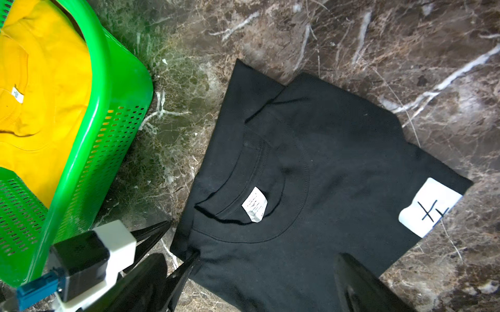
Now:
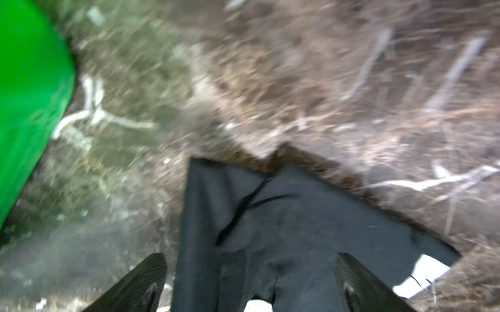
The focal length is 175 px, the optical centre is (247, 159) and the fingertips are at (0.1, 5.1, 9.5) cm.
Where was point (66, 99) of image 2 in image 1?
[148, 104]
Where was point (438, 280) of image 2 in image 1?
[447, 223]
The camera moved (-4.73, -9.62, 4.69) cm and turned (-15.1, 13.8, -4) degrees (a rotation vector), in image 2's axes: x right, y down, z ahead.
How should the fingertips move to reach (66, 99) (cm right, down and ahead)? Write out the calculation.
Match in image 1: (148, 104)
Lens distortion: small
Corrected for the turn = (148, 104) rotated by (15.1, -13.8, 4) degrees = (66, 16)
Shift in y = 16 - 99 = -83 px
Pixels from centre = 16 - 159 = -143 px
Depth = (focal length * move down - pixels from centre * move ahead) / shift = (175 * (-9.62) - (-143) * 4.69) / (-83) = (-1683.5 - (-670.67)) / (-83) = -1012.83 / (-83) = 12.2 cm
Right of the camera ~ -12.6 cm
Down from the camera ~ -3.9 cm
Offset = (right, down, depth) - fingertips = (-12.6, -3.9, 12.2) - (0.1, 5.1, 9.5) = (-12.7, -9.0, 2.7) cm
Would closing now pinch that exact spot? no
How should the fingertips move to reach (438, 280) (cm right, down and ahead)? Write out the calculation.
Match in image 1: (447, 223)
Lens distortion: small
Corrected for the turn = (447, 223) rotated by (15.1, -13.8, 4) degrees = (360, 176)
Shift in y = 176 - 280 = -104 px
Pixels from centre = 176 - 159 = 17 px
Depth = (focal length * move down - pixels from centre * move ahead) / shift = (175 * (-9.62) - 17 * 4.69) / (-104) = (-1683.5 - 79.73) / (-104) = -1763.23 / (-104) = 17.0 cm
Right of the camera ~ 18.6 cm
Down from the camera ~ 11.0 cm
Offset = (right, down, depth) - fingertips = (18.6, 11.0, 17.0) - (0.1, 5.1, 9.5) = (18.5, 5.9, 7.5) cm
Would closing now pinch that exact spot? no
